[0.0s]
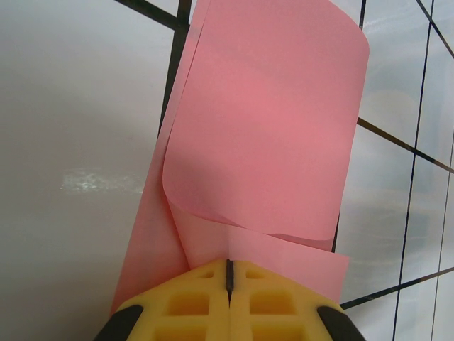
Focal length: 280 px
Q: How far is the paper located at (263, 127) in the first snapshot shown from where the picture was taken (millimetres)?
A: The distance between the camera and the paper located at (263, 127) in the first snapshot shown comes out to 104 mm.
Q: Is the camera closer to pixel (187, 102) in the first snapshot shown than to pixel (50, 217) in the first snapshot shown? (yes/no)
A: no
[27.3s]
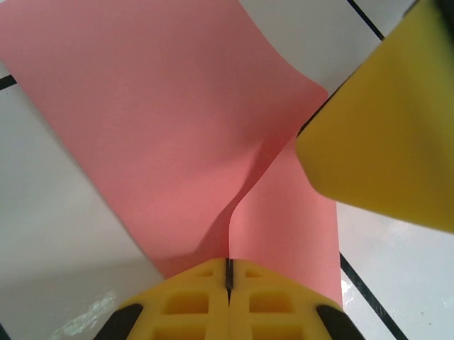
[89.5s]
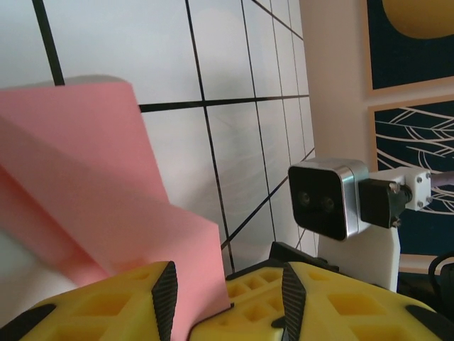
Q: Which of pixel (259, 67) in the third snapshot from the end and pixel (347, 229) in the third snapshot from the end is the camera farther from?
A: Seen from the camera, of pixel (259, 67) in the third snapshot from the end and pixel (347, 229) in the third snapshot from the end the further one is pixel (347, 229) in the third snapshot from the end.
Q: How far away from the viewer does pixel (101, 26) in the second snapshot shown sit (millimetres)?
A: Relative to the camera, pixel (101, 26) in the second snapshot shown sits at a depth of 110 mm.
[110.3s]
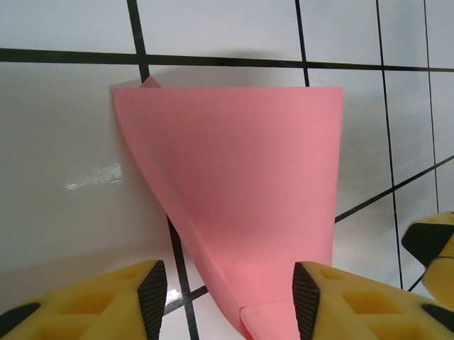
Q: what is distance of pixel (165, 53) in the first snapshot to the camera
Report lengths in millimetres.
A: Pixel (165, 53) in the first snapshot has a depth from the camera of 78 mm.
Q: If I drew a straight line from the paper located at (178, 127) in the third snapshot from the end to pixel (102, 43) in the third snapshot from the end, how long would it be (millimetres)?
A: The distance separating the paper located at (178, 127) in the third snapshot from the end and pixel (102, 43) in the third snapshot from the end is roughly 45 mm.
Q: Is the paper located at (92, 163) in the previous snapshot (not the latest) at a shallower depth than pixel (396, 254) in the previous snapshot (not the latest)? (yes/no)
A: yes
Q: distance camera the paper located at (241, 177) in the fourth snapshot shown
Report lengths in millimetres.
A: Along the camera's viewing axis, the paper located at (241, 177) in the fourth snapshot shown is 126 mm out.
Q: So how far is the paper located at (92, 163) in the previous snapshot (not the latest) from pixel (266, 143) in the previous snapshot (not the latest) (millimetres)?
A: The straight-line distance between the paper located at (92, 163) in the previous snapshot (not the latest) and pixel (266, 143) in the previous snapshot (not the latest) is 213 mm.
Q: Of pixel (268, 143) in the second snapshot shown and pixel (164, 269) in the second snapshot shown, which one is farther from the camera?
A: From the camera's viewpoint, the farther of pixel (164, 269) in the second snapshot shown and pixel (268, 143) in the second snapshot shown is pixel (268, 143) in the second snapshot shown.
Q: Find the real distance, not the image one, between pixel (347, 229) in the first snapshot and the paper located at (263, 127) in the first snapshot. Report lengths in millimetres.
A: The segment joining pixel (347, 229) in the first snapshot and the paper located at (263, 127) in the first snapshot has a length of 82 mm.
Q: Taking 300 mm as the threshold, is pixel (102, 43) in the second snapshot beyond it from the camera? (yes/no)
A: no
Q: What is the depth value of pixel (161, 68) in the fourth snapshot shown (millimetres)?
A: By my estimate, pixel (161, 68) in the fourth snapshot shown is 115 mm from the camera.
